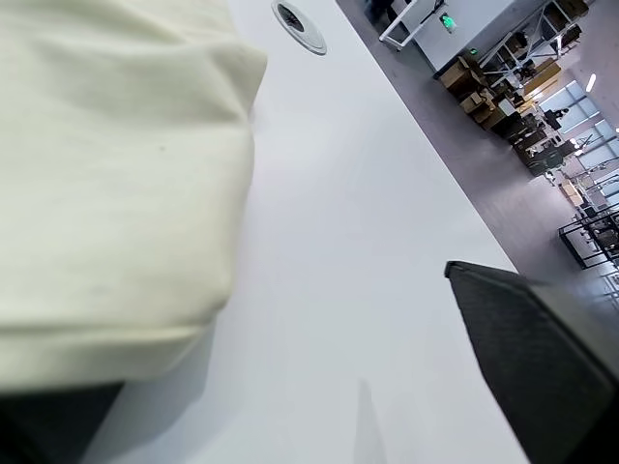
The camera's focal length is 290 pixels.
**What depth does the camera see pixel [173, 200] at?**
Approx. 9 cm.

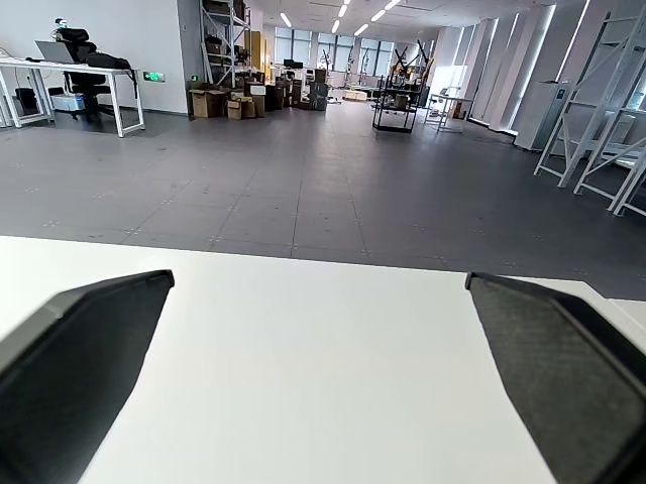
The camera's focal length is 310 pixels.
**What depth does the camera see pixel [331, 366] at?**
Approx. 31 cm.

